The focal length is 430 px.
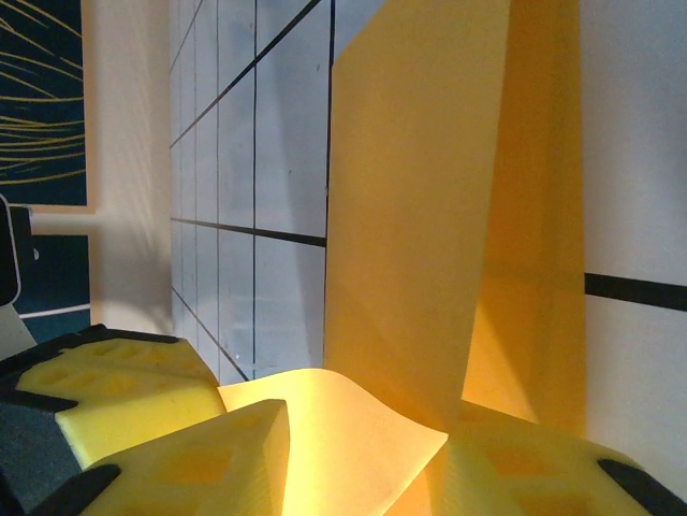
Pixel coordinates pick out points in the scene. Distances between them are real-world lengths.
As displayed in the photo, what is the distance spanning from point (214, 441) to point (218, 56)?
0.33 meters

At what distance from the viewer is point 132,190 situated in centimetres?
64.7

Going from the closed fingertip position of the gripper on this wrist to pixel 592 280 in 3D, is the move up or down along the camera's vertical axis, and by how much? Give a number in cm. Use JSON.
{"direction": "up", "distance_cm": 3.1}

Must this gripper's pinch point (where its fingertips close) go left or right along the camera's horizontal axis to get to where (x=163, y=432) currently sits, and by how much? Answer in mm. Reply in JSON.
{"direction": "left", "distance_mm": 51}

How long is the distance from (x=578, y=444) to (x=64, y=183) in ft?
2.33

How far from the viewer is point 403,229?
12.3 cm

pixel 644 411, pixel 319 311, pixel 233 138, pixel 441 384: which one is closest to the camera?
pixel 644 411

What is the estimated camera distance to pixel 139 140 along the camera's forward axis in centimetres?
64.3

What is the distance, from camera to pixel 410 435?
10.0 centimetres

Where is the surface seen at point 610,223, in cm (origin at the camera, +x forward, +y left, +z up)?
(7.4, -4.7, 0.7)

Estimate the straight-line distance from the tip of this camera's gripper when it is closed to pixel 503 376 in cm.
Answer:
3.6

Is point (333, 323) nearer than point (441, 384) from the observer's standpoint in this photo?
No

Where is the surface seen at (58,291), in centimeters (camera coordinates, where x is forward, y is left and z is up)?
(61.5, 41.7, -4.3)

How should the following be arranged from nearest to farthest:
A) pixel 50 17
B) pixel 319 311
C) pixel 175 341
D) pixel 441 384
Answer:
1. pixel 441 384
2. pixel 175 341
3. pixel 319 311
4. pixel 50 17

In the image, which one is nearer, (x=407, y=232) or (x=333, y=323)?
(x=407, y=232)

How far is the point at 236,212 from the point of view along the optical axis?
293 mm

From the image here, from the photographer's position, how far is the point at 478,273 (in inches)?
3.85

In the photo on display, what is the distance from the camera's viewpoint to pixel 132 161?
0.64 m

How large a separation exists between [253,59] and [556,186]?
22.0cm

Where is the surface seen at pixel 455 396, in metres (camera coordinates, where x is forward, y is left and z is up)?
(0.105, -0.028, -0.033)

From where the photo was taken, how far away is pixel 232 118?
297 mm

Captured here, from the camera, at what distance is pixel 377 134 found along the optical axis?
0.13m

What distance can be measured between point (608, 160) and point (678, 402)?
0.04 meters

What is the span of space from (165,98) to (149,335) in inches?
23.77

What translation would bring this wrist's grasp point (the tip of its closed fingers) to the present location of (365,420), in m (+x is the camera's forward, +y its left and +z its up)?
(0.018, -0.004, -0.007)

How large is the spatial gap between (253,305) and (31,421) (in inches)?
6.17

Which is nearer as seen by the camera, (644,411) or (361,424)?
(644,411)
